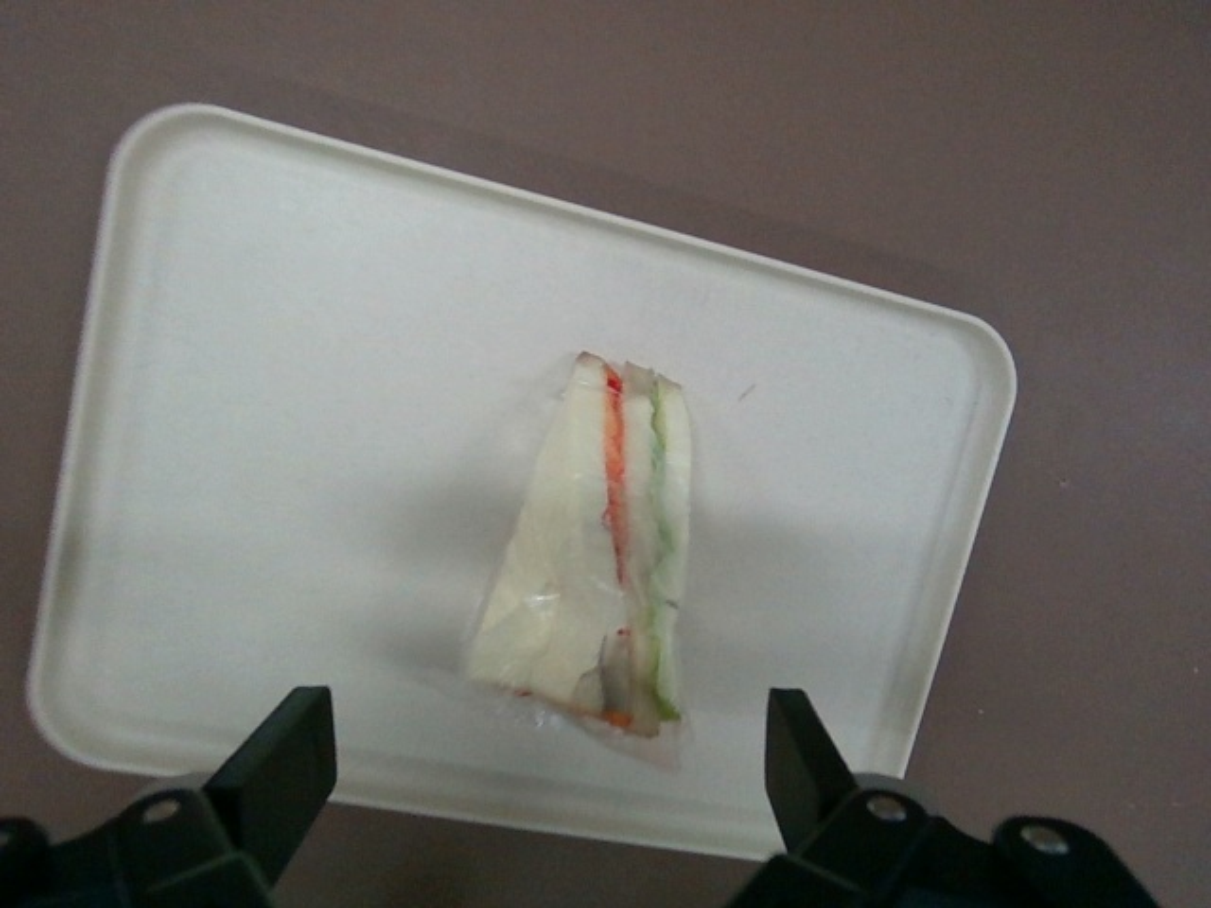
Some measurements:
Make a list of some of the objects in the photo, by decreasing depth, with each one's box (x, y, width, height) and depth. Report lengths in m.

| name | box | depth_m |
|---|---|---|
| wrapped sandwich | [465, 354, 226, 384] | 0.308 |
| white tray | [30, 106, 986, 751] | 0.297 |

